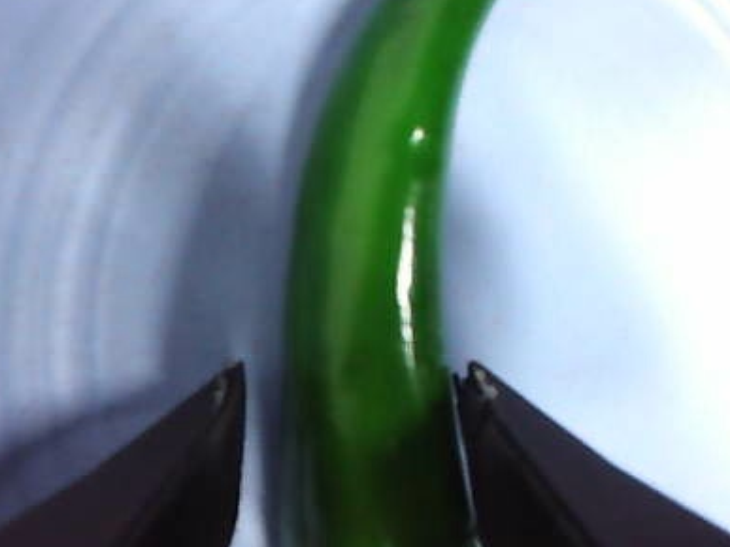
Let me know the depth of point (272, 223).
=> 5.8 in
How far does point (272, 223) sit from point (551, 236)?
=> 2.3 in
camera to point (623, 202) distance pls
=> 7.0 in
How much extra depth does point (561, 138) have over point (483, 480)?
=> 2.3 in
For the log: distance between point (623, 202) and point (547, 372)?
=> 1.6 in
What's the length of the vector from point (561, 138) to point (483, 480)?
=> 3.3 in
